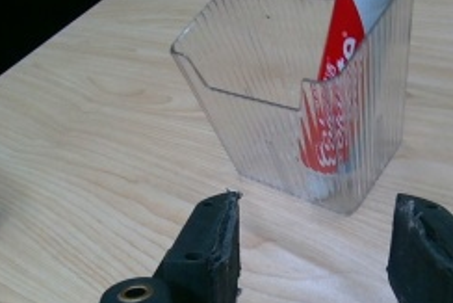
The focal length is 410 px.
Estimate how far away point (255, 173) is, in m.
0.285
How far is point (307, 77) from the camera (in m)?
0.298
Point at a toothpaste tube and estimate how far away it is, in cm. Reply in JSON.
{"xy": [331, 131], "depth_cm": 19.7}
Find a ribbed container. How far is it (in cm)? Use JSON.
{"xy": [247, 49], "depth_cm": 27.3}
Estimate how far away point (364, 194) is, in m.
0.259
